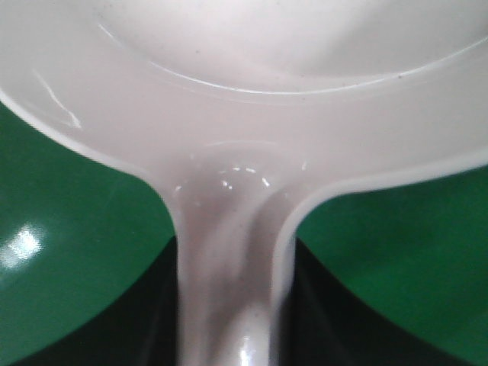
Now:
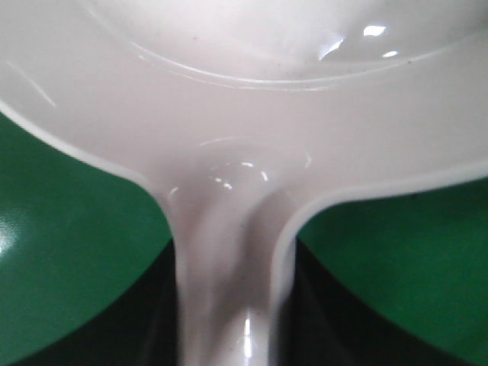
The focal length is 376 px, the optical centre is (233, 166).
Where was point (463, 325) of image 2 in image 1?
[472, 277]
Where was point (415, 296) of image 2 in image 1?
[426, 250]
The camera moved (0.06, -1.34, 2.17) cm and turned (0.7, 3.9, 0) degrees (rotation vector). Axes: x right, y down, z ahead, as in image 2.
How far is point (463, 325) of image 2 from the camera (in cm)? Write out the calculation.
In image 1: (472, 277)
Lens distortion: small
Corrected for the turn = (472, 277) rotated by (-0.7, -3.9, 0) degrees = (438, 278)
Parallax in y = 278 - 325 = -47 px
Pixels from centre = 278 - 166 = 112 px
Depth = (focal length * move down - pixels from centre * move ahead) / parallax = (376 * (-1.34) - 112 * 2.17) / (-47) = (-503.84 - 243.04) / (-47) = -746.88 / (-47) = 15.9 cm
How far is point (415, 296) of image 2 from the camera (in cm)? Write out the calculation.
In image 1: (426, 250)
Lens distortion: small
Corrected for the turn = (426, 250) rotated by (-0.7, -3.9, 0) degrees = (395, 252)
Parallax in y = 252 - 296 = -44 px
Pixels from centre = 252 - 166 = 86 px
Depth = (focal length * move down - pixels from centre * move ahead) / parallax = (376 * (-1.34) - 86 * 2.17) / (-44) = (-503.84 - 186.62) / (-44) = -690.46 / (-44) = 15.7 cm
